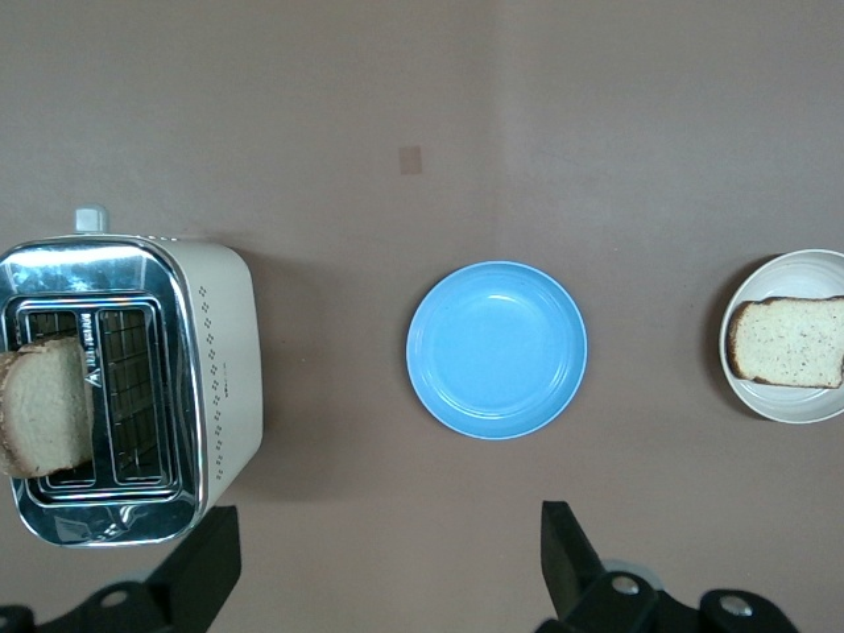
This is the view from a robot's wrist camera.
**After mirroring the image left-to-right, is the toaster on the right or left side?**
Right

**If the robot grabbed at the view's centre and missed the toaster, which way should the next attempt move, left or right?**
Left

